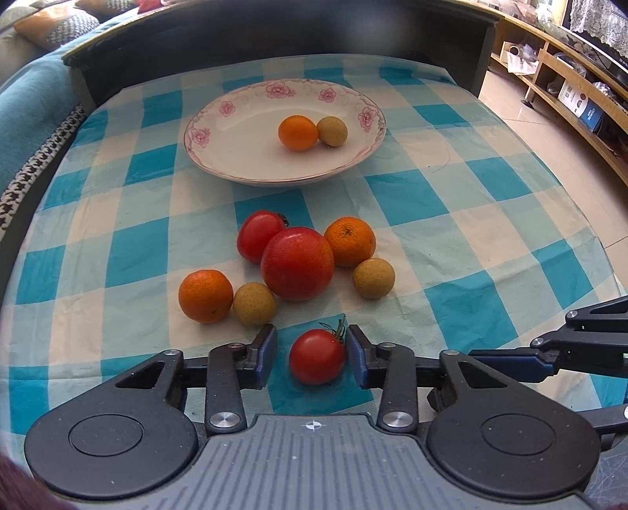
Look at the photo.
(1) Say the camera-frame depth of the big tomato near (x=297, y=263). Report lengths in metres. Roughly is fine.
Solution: 0.16
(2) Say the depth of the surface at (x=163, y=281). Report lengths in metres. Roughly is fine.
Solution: 0.19
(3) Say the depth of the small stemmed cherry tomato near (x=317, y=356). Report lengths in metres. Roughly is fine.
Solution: 0.14
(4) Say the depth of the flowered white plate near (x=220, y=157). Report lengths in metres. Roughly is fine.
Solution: 0.24
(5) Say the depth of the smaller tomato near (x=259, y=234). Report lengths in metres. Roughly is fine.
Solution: 0.18
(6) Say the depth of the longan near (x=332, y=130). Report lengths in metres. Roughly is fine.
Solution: 0.24
